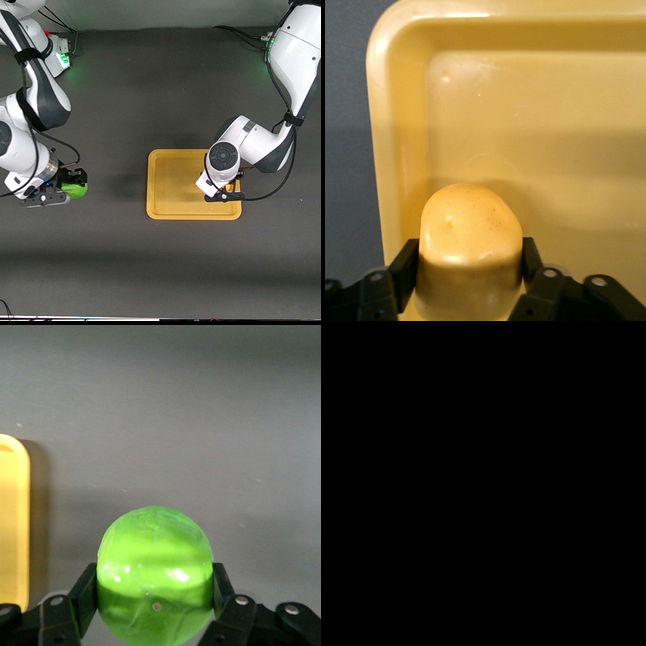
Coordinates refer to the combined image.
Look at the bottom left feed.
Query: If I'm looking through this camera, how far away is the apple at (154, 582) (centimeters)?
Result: The apple at (154, 582) sits about 13.5 centimeters away.
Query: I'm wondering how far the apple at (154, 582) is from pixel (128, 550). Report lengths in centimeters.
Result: Roughly 2.2 centimeters in a straight line.
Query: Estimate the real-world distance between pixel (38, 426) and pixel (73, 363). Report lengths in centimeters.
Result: About 9.6 centimeters apart.
